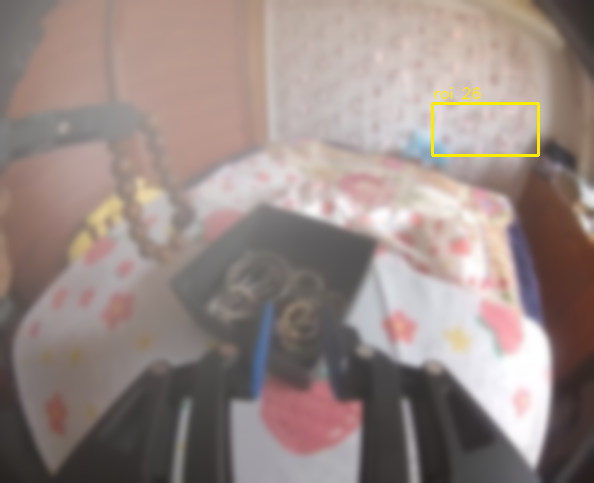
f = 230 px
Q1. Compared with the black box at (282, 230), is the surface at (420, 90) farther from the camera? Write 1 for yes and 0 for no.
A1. 1

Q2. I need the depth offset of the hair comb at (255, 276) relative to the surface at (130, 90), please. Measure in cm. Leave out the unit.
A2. -29.2

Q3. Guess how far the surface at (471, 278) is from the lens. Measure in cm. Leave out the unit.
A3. 45.9

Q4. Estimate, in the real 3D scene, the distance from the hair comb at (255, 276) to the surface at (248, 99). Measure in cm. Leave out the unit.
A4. 123.0

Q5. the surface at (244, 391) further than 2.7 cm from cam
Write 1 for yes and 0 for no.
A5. 1

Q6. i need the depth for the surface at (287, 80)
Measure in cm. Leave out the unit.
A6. 168.9

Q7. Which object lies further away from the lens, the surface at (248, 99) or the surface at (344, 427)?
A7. surface at (248, 99)

